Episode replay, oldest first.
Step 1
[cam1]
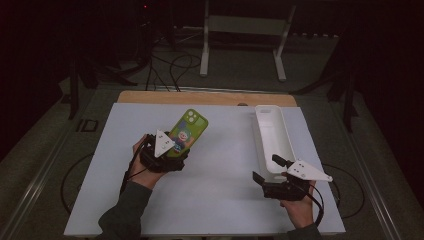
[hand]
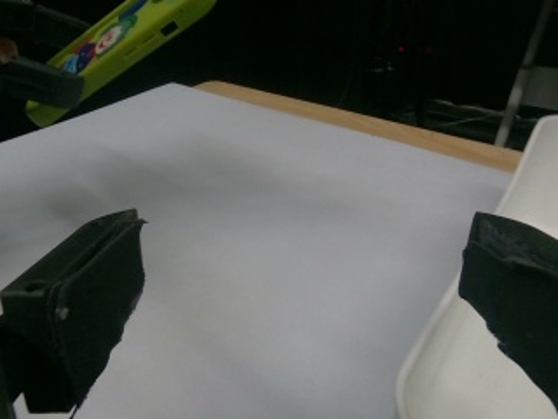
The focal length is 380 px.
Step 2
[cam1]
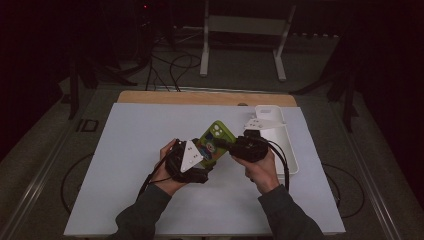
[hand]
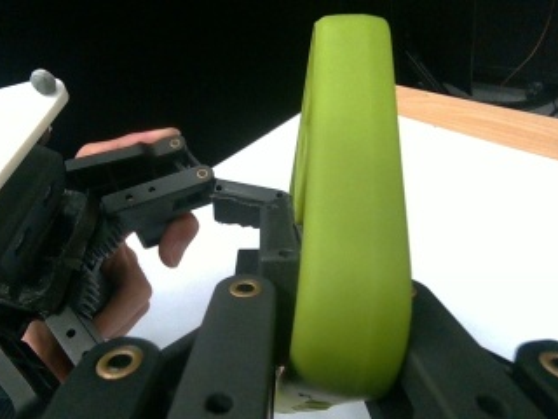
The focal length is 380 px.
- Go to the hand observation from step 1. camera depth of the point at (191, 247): 317 millimetres
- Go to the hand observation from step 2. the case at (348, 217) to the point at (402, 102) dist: 554 millimetres
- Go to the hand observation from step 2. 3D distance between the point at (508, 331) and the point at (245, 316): 268 millimetres
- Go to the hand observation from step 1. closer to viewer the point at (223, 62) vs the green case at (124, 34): the green case at (124, 34)
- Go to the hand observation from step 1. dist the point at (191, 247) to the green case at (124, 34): 167 millimetres
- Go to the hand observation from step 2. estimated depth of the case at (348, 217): 68 millimetres
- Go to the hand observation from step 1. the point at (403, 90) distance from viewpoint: 2056 millimetres
